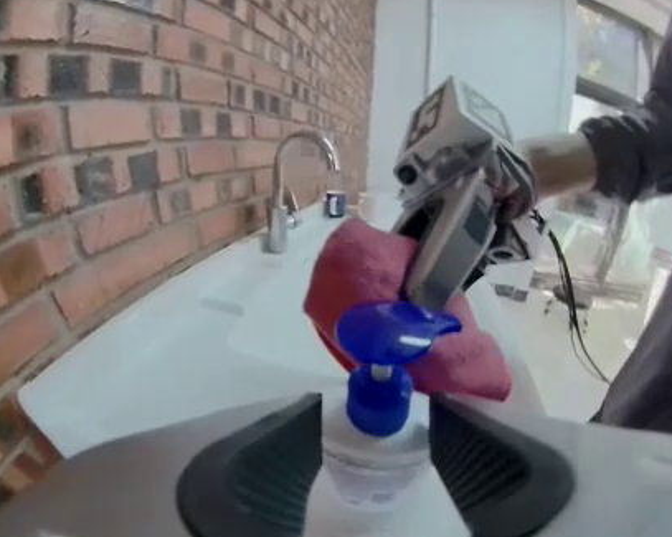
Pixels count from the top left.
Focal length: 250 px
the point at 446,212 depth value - 14.0cm.
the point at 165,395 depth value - 23.1cm.
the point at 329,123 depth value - 89.3cm.
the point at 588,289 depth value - 159.1cm.
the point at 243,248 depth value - 50.7cm.
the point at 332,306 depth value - 12.7cm.
